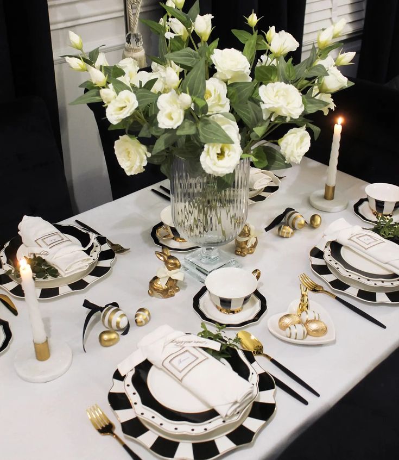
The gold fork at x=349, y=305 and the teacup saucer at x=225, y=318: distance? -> 26 cm
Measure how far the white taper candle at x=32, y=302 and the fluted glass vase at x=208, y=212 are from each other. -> 43 cm
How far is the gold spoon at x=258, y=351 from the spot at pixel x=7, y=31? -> 124 cm
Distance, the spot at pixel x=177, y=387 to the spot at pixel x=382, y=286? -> 52 cm
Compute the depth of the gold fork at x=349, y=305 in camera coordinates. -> 173 cm
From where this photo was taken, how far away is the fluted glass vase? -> 174 cm
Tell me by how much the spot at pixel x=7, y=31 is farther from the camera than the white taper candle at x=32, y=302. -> 80 cm
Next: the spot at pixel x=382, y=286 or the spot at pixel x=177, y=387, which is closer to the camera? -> the spot at pixel x=177, y=387
